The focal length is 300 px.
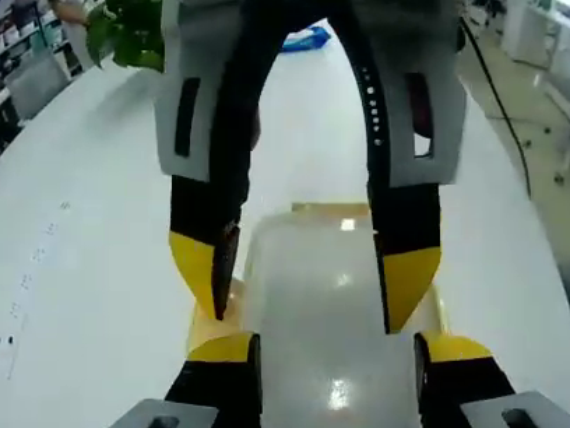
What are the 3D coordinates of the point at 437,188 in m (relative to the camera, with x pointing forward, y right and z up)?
(0.087, 0.049, 0.008)

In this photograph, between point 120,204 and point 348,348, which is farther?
point 120,204

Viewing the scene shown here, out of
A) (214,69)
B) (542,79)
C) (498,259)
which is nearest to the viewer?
(214,69)

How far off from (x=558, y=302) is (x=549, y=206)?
149.7 cm

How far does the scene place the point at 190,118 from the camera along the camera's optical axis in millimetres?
90

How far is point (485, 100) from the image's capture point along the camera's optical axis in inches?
69.77

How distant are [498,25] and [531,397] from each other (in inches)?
176.00

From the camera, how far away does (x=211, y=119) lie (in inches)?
3.50

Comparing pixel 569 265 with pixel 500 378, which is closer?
pixel 500 378

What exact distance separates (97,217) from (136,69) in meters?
0.576

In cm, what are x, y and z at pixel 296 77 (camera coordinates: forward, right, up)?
(48.8, 1.5, 24.1)

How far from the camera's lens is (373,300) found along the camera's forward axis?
220mm

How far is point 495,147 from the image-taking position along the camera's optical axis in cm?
31.5

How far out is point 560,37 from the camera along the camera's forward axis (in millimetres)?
1512

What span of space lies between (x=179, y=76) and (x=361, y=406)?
0.213 m

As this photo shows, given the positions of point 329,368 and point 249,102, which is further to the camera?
point 329,368

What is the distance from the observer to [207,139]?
0.092 m

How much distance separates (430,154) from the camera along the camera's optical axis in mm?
81

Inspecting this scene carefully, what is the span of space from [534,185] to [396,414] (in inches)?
67.50

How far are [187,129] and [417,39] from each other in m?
0.076

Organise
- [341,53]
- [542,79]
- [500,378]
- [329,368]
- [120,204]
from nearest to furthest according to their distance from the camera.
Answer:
[500,378] < [329,368] < [120,204] < [341,53] < [542,79]

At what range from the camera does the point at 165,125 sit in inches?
3.66

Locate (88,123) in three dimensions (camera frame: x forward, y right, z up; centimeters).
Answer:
(51.4, -43.3, 17.9)
